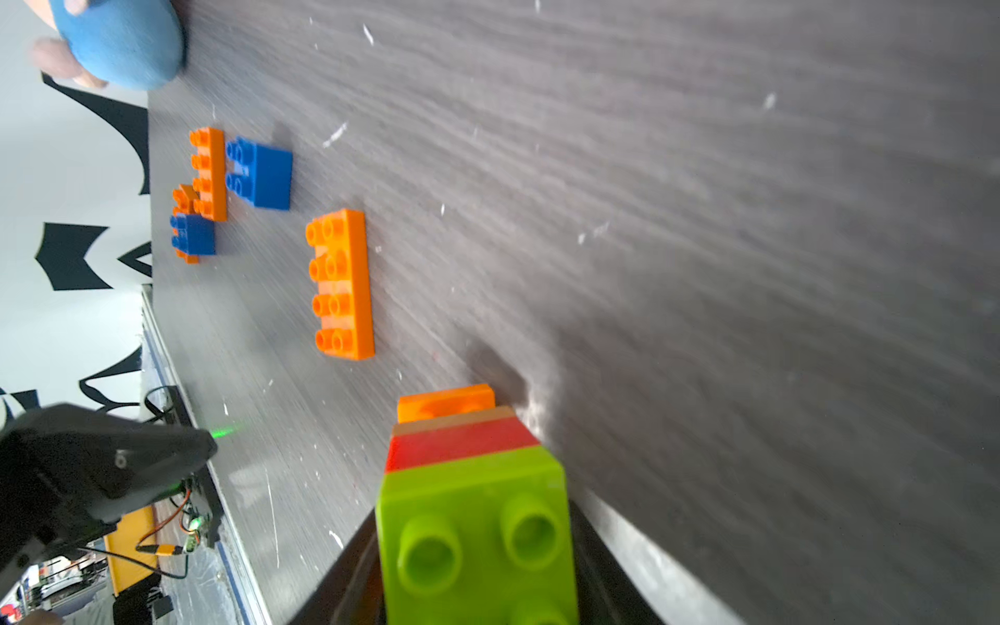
Looking at the gripper camera image, is the lego at (258, 180) wider than 0.01 m? (yes/no) yes
Assuming the camera doesn't move, which way should the lego at (258, 180) be pushed sideways so it sits in the horizontal centre of the image? right
To get the orange oblong brick at (206, 137) to the horizontal middle of the wrist-camera image, which way does it need to be moved sideways? right
